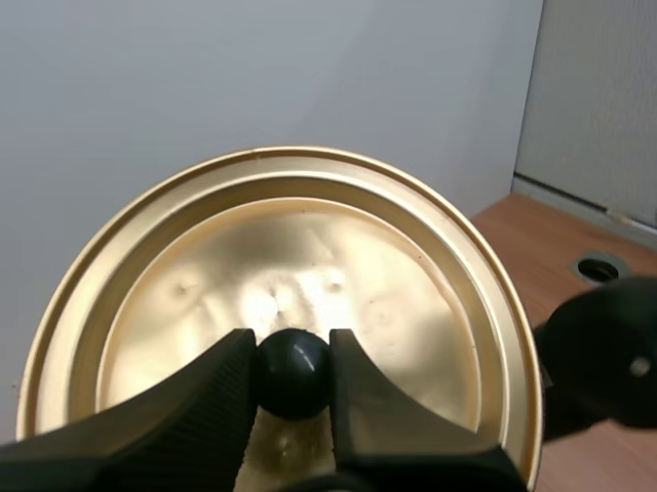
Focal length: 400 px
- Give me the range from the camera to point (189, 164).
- Approximately 37.9 centimeters.
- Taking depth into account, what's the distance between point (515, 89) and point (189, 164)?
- Approximately 54.0 centimeters.
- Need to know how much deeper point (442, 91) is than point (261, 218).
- Approximately 37.9 centimeters.
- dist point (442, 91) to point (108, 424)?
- Approximately 56.5 centimeters.
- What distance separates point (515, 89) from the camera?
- Approximately 64.7 centimeters.
